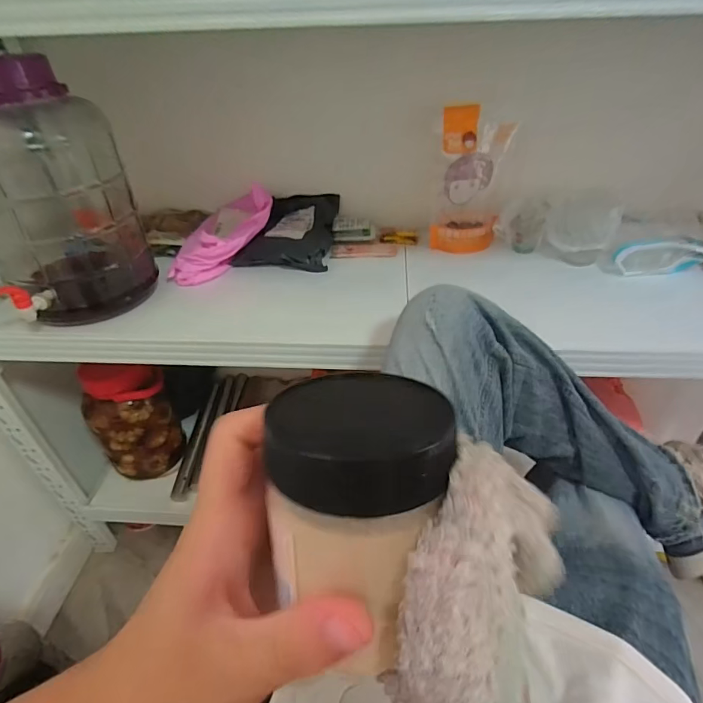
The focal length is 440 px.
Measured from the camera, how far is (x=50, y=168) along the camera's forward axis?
592mm

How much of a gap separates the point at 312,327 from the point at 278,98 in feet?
2.163

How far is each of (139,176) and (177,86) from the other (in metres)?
0.220

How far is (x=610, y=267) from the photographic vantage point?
79.6cm

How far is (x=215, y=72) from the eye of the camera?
3.240ft

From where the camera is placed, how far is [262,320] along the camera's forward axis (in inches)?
31.21

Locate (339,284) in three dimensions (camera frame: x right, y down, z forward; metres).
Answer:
(-0.021, -0.121, 0.791)

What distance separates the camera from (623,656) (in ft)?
1.135

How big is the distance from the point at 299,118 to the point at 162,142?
34.0 centimetres

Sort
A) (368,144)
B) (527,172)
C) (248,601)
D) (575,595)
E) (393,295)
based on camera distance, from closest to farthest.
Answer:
1. (248,601)
2. (575,595)
3. (393,295)
4. (527,172)
5. (368,144)

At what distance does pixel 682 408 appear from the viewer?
1.014 metres

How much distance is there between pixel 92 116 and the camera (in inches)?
24.41

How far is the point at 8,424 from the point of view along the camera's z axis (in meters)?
0.804

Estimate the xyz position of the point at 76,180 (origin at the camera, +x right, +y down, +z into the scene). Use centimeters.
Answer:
(-39.1, -24.3, 62.0)

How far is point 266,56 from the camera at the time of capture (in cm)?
100.0

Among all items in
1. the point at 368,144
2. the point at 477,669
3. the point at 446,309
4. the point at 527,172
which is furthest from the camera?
the point at 368,144

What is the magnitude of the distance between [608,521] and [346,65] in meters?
1.076

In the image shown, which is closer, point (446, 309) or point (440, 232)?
point (446, 309)

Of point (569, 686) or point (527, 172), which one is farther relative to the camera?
point (527, 172)

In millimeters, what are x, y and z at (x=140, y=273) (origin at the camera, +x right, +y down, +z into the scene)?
(-349, -129, 720)

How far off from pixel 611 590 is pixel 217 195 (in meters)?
1.168

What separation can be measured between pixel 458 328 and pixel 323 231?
447mm
